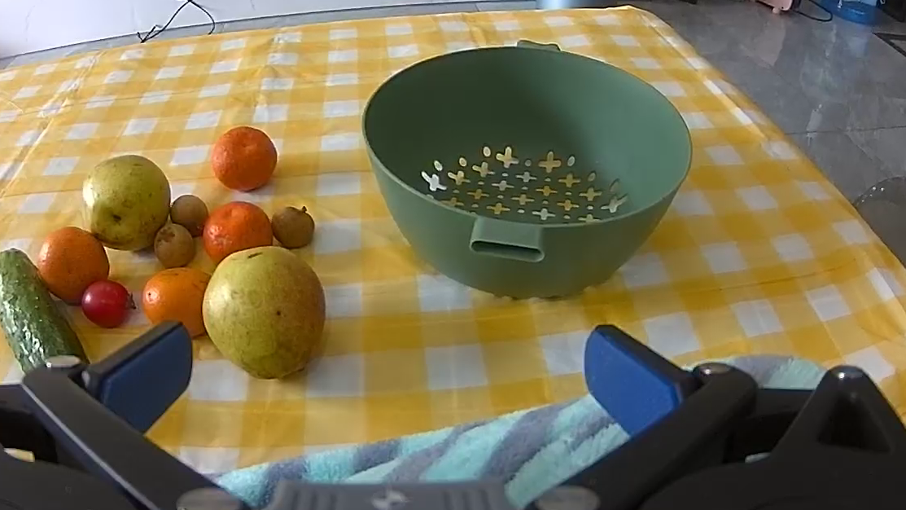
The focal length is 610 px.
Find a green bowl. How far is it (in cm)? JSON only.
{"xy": [523, 169], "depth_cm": 45.1}
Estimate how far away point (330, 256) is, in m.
0.385
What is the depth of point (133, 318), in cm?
34.5
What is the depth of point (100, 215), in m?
0.357
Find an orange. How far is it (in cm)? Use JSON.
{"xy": [243, 158], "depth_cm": 42.8}
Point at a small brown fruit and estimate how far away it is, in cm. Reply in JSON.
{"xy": [293, 224], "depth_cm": 38.6}
